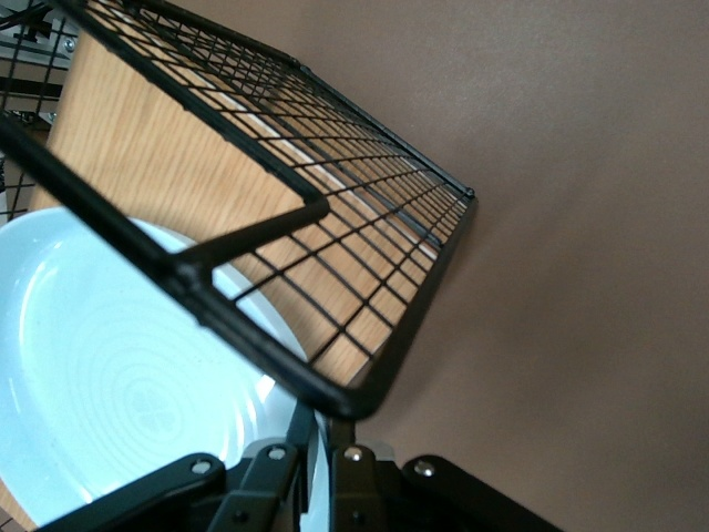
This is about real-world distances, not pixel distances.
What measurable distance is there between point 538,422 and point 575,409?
27 mm

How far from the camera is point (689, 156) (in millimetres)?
239

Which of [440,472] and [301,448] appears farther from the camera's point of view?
[301,448]

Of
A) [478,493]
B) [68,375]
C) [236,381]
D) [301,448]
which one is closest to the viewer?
[478,493]

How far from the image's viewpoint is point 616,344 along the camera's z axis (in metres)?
0.276

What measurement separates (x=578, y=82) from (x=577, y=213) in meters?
0.076

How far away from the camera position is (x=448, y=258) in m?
0.130

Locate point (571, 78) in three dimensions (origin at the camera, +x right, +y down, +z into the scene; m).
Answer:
(0.124, -0.110, 0.247)

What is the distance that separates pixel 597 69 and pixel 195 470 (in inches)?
10.91

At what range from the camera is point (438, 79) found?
0.270m

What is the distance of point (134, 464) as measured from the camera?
212 millimetres

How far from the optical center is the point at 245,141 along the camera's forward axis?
3.96 inches

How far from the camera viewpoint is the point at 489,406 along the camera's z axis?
1.037 ft

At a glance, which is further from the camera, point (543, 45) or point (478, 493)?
point (543, 45)

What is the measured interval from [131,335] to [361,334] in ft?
0.356

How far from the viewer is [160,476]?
0.354ft

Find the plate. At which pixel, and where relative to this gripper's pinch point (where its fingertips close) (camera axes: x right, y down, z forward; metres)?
[101,389], offset (-0.111, -0.002, 0.039)

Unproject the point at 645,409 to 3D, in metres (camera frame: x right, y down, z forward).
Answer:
(0.191, 0.094, 0.281)
